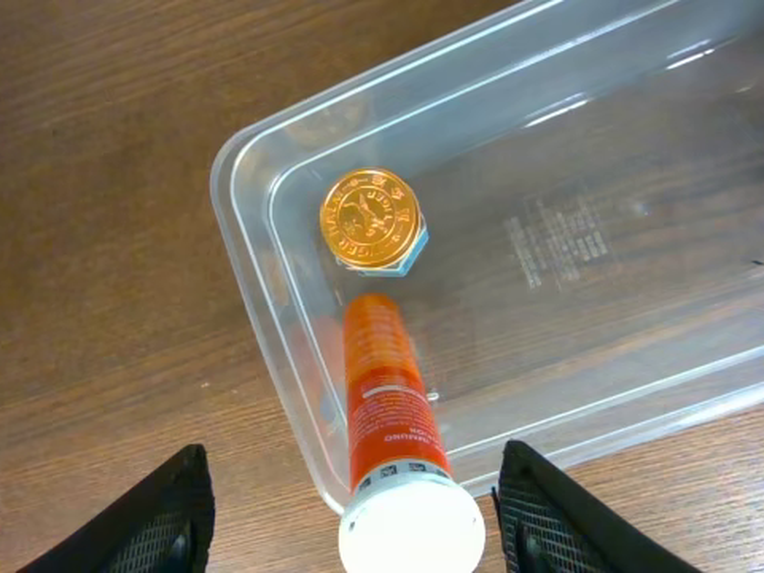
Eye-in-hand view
<question>Does a band rising from the image's bottom edge touch the gold-lidded jar before it touches the white cap near column 413, row 524? Return JSON.</question>
<answer>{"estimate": "no"}</answer>
<question>Scanning the photo bottom row first and moving up, which gets encountered earlier, the white cap near column 413, row 524 or the gold-lidded jar? Return JSON.</question>
<answer>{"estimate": "the white cap"}</answer>
